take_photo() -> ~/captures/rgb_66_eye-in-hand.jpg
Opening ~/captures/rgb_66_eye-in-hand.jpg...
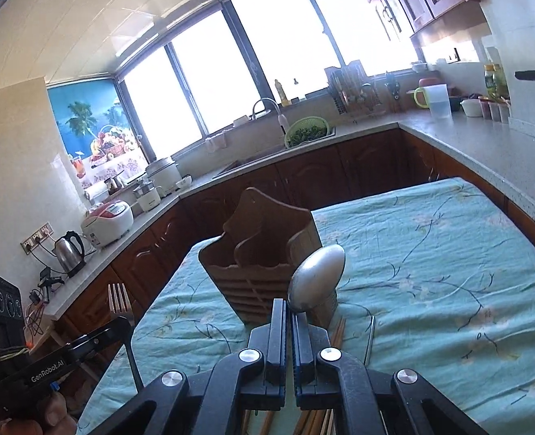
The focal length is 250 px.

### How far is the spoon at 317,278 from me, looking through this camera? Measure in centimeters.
11.1 centimeters.

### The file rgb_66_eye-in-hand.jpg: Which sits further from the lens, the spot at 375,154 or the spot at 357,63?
The spot at 357,63.

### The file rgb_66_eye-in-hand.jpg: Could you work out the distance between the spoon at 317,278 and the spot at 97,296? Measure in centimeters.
105.0 centimeters.

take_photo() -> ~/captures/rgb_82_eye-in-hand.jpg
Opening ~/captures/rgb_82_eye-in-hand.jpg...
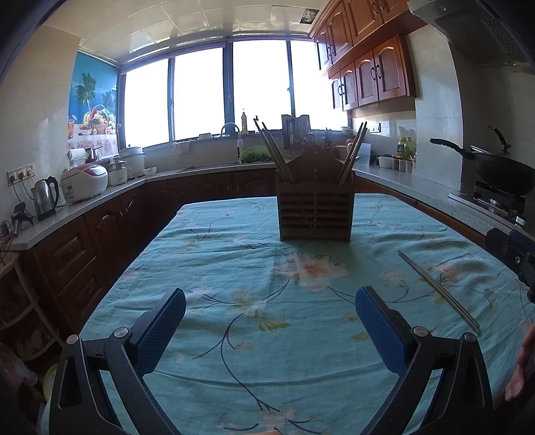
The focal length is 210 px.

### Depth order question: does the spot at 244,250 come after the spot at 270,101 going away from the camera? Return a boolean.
False

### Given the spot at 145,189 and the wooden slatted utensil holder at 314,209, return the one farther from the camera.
The spot at 145,189.

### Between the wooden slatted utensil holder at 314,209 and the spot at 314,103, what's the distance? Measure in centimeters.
196.1 centimeters.

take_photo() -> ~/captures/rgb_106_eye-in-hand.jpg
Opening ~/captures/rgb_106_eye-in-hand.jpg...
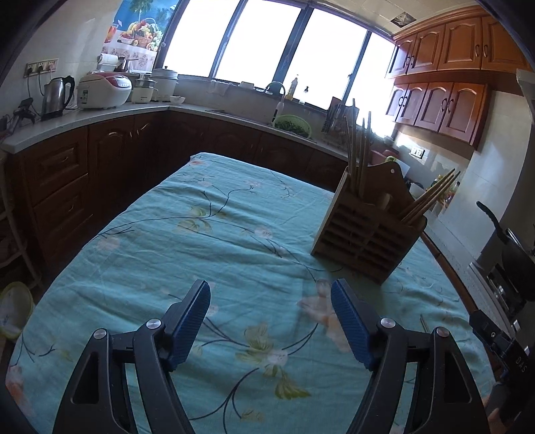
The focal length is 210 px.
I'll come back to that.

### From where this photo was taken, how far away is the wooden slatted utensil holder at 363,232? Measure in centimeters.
28.3 centimeters.

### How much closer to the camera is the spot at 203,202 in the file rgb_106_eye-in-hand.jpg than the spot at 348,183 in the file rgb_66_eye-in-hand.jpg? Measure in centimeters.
91.9 centimeters.

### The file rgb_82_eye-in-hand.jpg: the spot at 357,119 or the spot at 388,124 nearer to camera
The spot at 388,124.

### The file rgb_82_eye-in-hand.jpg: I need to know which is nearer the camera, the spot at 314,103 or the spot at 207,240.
The spot at 207,240.

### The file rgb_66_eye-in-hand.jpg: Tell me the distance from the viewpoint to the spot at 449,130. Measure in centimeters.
61.1 centimeters.

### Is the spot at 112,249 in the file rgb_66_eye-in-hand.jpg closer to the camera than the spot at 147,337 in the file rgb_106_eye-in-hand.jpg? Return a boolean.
False

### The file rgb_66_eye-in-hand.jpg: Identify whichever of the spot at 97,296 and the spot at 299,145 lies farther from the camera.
The spot at 299,145.

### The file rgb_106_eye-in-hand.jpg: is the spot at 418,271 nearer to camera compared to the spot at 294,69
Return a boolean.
True

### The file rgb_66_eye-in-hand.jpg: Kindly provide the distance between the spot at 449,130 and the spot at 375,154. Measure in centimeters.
54.1 centimeters.

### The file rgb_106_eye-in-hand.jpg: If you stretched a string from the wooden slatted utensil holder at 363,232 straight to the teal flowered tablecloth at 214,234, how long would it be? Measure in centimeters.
21.0 centimeters.

